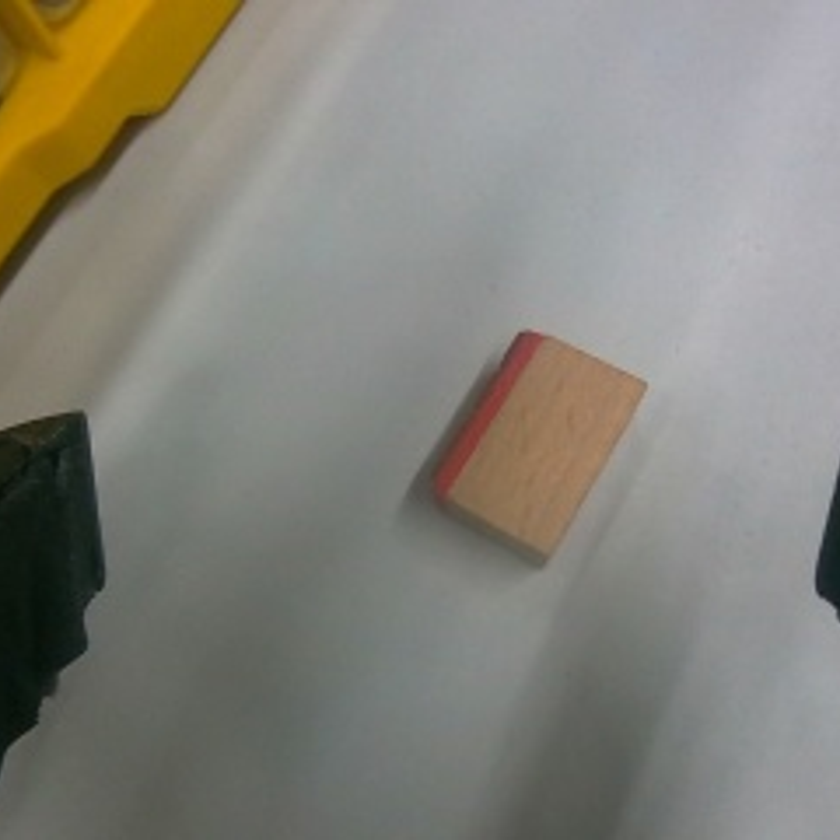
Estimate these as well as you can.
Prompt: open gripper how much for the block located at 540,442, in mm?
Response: The block located at 540,442: about 24 millimetres.

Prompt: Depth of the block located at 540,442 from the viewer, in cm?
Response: The camera is 13 centimetres from the block located at 540,442.

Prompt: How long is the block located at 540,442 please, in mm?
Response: 35 millimetres end to end.

